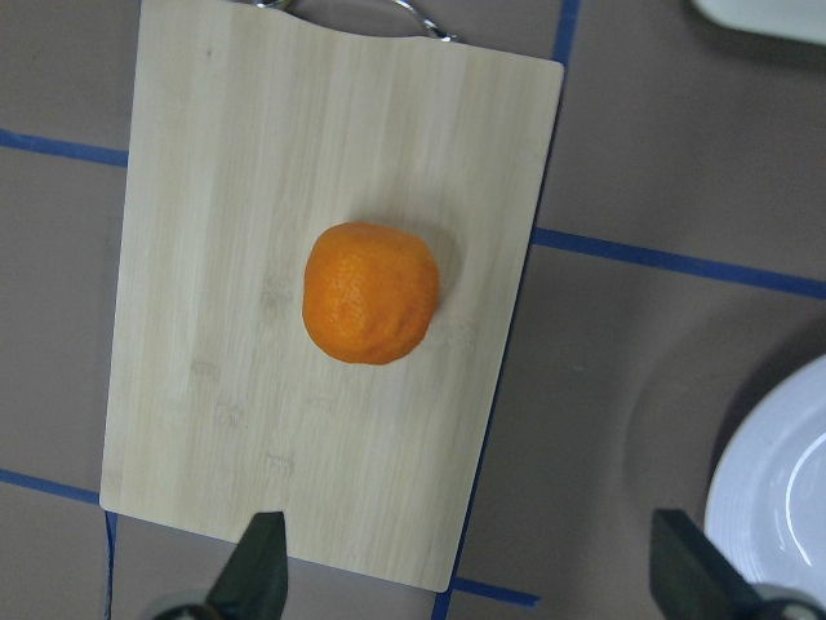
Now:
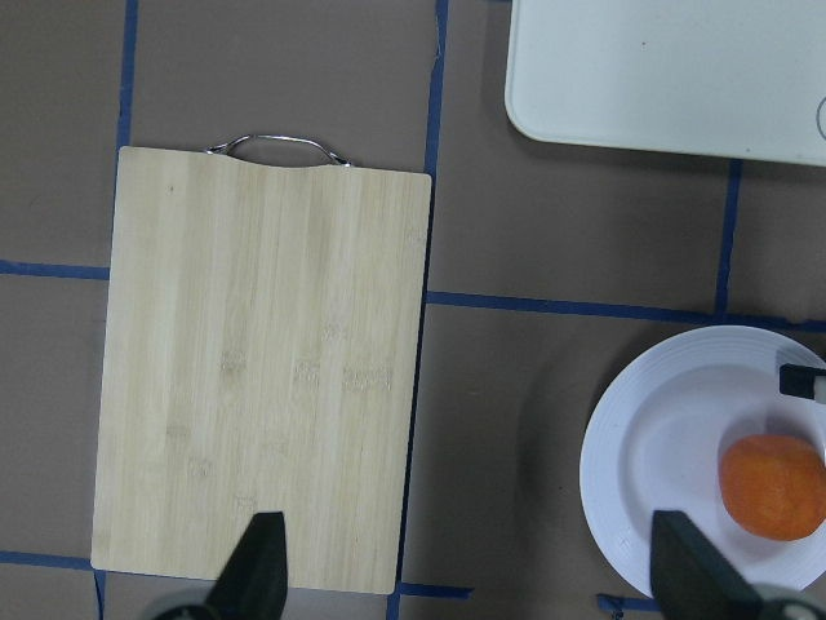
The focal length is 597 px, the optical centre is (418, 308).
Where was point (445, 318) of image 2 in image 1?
[556, 267]
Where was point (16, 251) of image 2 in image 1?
[16, 120]
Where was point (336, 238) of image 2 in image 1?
[423, 142]
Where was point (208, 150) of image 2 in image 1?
[259, 3]
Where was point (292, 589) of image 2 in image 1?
[325, 570]
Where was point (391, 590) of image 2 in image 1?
[444, 589]
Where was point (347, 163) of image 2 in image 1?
[448, 36]
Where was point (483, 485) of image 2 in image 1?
[573, 482]
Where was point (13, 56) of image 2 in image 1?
out of view
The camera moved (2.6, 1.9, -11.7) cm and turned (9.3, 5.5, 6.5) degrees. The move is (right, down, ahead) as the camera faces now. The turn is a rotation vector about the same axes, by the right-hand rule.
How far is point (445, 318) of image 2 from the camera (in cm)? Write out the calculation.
In image 1: (556, 267)
Lens distortion: small
Without the rotation = (556, 267) rotated by (-9.3, -5.5, -6.5) degrees = (497, 352)
Disparity in x = 497 - 445 = 52 px
Pixels from centre = 497 - 418 = 79 px
Depth = (focal length · move right - pixels from centre · move ahead) / disparity = (597 · 2.6 - 79 · (-11.7)) / 52 = (1552.2 - (-924.3)) / 52 = 2476.5 / 52 = 47.6 cm
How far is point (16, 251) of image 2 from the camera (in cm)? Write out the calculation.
In image 1: (16, 120)
Lens distortion: small
Without the rotation = (16, 120) rotated by (-9.3, -5.5, -6.5) degrees = (-73, 263)
Disparity in x = -73 - 16 = -89 px
Pixels from centre = -73 - 418 = -491 px
Depth = (focal length · move right - pixels from centre · move ahead) / disparity = (597 · 2.6 - (-491) · (-11.7)) / (-89) = (1552.2 - 5744.7) / (-89) = -4192.5 / (-89) = 47.1 cm
